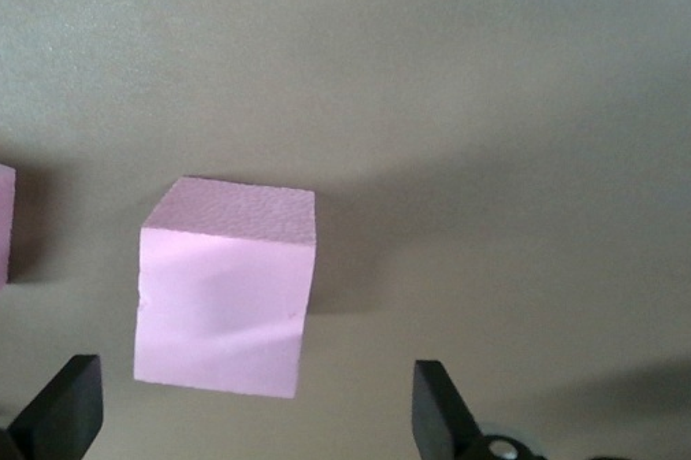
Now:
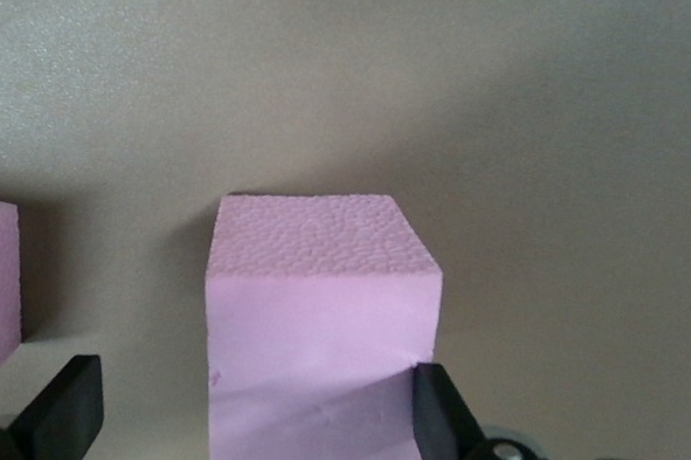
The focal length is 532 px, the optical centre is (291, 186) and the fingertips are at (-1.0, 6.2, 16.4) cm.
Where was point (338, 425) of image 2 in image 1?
[232, 355]
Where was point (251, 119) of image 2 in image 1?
[207, 119]
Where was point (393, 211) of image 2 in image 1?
[308, 202]
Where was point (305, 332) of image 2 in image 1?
[213, 279]
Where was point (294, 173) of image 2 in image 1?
[239, 165]
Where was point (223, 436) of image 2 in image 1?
[146, 352]
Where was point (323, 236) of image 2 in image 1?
[243, 212]
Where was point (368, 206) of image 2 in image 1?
[291, 196]
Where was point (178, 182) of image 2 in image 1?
[146, 163]
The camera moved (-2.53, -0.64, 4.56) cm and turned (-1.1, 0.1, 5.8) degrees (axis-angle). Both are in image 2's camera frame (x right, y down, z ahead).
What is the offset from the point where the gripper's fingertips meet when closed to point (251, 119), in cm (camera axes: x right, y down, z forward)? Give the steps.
Match in image 1: (207, 119)
Lens distortion: small
With the camera's turn undone = (207, 119) rotated by (1.1, -0.1, -5.8) degrees = (199, 118)
Disparity in x = 199 - 251 = -52 px
Pixels from centre = 199 - 291 = -92 px
Depth = (focal length * move right - pixels from centre * move ahead) / disparity = (532 * (-2.53) - (-92) * 4.56) / (-52) = (-1345.96 - (-419.52)) / (-52) = -926.44 / (-52) = 17.8 cm
Right of the camera = (x - centre x) * depth / focal length = (251 - 291) * 17.8 / 532 = -1.3 cm
Down from the camera = (y - centre y) * depth / focal length = (119 - 186) * 17.8 / 532 = -2.2 cm
From the fingertips = (right, down, depth) - fingertips = (-1.3, -2.2, 17.8) - (-1.0, 6.2, 16.4) = (-0.3, -8.4, 1.4) cm
Between the fingers? no
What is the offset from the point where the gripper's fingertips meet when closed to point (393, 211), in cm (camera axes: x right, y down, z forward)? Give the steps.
Match in image 1: (308, 202)
Lens distortion: small
With the camera's turn undone = (308, 202) rotated by (1.1, -0.1, -5.8) degrees = (308, 190)
Disparity in x = 308 - 393 = -85 px
Pixels from centre = 308 - 291 = 17 px
Depth = (focal length * move right - pixels from centre * move ahead) / disparity = (532 * (-2.53) - 17 * 4.56) / (-85) = (-1345.96 - 77.52) / (-85) = -1423.48 / (-85) = 16.7 cm
Right of the camera = (x - centre x) * depth / focal length = (393 - 291) * 16.7 / 532 = 3.2 cm
Down from the camera = (y - centre y) * depth / focal length = (211 - 186) * 16.7 / 532 = 0.8 cm
From the fingertips = (right, down, depth) - fingertips = (3.2, 0.8, 16.7) - (-1.0, 6.2, 16.4) = (4.2, -5.4, 0.3) cm
Between the fingers? no
